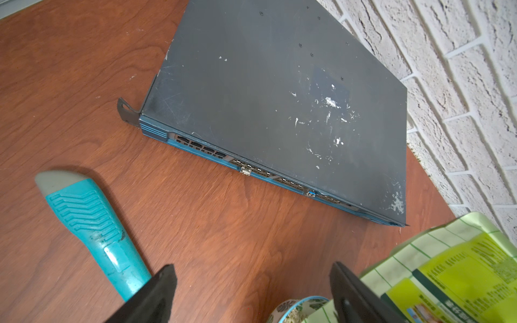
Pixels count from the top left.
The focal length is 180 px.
Query: With respect to the gripper, is the pouch at (447, 274) located on the left or on the right?
Result: right
Query: Shift the hand to face the bowl at (299, 303): how much over and up or down? Don't use digits.
Result: right: two inches, then down: five inches
Query: Along the approach direction, how far must the gripper still advance to reach the bowl at (299, 303)? Don't use digits.
Result: two inches
